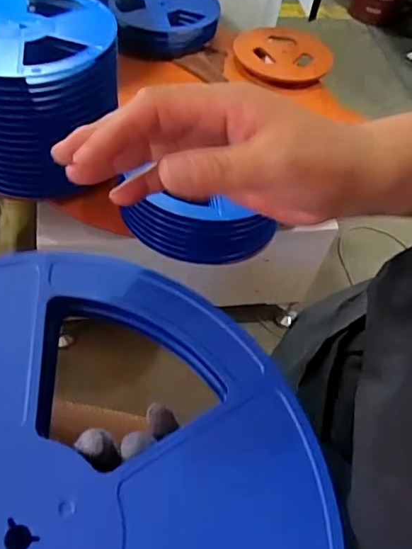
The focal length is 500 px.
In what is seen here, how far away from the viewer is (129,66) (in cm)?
137.2

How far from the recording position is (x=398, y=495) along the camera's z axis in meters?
0.223

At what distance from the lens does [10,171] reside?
916mm

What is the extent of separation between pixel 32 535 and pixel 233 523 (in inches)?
4.13

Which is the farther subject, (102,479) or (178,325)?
(178,325)

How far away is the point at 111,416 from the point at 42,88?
53.3cm

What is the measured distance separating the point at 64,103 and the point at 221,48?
72.6 centimetres

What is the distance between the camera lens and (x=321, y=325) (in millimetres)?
602

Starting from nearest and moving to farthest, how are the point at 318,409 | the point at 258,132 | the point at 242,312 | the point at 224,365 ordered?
1. the point at 258,132
2. the point at 224,365
3. the point at 318,409
4. the point at 242,312

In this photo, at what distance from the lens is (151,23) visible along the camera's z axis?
4.432ft

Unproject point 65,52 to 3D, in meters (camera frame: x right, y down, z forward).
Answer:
(-0.248, -0.389, 0.866)

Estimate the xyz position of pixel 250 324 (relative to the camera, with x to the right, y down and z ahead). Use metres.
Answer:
(0.130, 0.147, 1.492)

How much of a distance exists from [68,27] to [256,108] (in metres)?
0.762

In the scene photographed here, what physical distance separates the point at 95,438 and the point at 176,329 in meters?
0.078

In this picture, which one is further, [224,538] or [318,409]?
[318,409]

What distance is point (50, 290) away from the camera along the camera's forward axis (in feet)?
1.004

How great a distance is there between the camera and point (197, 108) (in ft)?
0.765

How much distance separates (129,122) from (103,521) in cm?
20.0

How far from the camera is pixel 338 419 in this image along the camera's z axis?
1.293ft

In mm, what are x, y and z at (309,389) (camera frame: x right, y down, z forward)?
(84, 95, 416)

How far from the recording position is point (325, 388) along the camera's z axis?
40.6cm

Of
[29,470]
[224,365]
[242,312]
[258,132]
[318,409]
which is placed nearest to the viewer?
[258,132]
